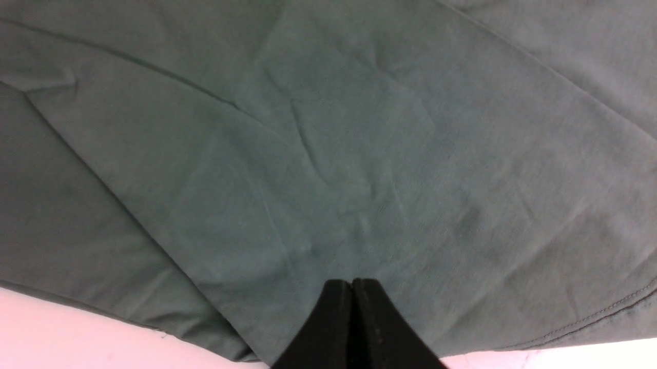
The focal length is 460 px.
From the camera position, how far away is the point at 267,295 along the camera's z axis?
0.753ft

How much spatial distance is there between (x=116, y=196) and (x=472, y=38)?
0.637 feet

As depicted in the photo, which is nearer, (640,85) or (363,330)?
(363,330)

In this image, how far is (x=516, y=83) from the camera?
0.241 m

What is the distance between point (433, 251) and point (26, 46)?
225mm

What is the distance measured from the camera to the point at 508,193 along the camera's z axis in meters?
0.241

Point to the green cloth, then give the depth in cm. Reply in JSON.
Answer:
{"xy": [329, 154], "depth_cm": 23.3}

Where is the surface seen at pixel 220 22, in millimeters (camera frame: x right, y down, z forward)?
(-58, -85, 231)

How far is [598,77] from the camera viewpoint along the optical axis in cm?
24.7

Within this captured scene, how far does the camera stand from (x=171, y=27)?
0.231 metres

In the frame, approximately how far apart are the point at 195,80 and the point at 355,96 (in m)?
0.080

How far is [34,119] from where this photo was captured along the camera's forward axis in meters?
0.227

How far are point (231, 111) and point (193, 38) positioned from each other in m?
0.041

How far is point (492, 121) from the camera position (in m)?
0.240

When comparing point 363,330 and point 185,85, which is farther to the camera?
point 185,85

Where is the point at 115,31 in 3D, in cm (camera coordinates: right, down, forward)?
(-10.9, -8.0, 23.0)

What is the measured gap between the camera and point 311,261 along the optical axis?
9.13 inches
